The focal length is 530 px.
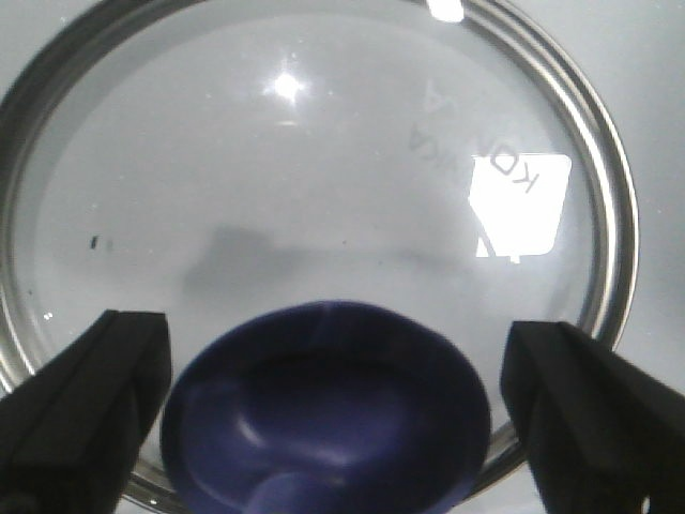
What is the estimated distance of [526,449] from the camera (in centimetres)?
9.6

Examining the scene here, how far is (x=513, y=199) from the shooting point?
0.14 m

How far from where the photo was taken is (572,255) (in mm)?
150

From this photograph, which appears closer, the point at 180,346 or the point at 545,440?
the point at 545,440

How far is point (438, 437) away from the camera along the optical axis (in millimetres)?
99

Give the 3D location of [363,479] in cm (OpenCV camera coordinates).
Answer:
(0.4, 4.7, 10.2)

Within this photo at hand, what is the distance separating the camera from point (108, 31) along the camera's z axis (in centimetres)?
11.6

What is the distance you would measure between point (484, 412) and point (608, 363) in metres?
0.02

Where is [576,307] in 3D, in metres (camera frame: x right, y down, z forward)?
(0.069, 0.021, 0.157)

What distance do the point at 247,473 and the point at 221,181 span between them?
2.68 inches

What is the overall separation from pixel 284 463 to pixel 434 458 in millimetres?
28

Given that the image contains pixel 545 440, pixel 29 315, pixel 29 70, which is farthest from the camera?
pixel 29 315

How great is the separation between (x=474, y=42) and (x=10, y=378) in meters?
0.15

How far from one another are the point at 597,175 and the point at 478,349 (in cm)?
6.0

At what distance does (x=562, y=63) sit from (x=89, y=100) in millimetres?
111

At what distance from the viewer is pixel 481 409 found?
0.315 feet

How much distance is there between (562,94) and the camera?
131 mm

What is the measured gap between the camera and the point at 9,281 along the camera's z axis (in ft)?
0.45

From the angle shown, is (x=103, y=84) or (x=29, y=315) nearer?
(x=103, y=84)

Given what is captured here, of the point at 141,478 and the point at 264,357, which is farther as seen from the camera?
the point at 141,478

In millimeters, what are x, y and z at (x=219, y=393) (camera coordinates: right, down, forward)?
(-21, 28, 92)

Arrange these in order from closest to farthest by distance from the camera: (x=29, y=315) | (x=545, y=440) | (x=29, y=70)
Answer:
(x=545, y=440)
(x=29, y=70)
(x=29, y=315)

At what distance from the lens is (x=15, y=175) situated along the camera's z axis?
0.414ft
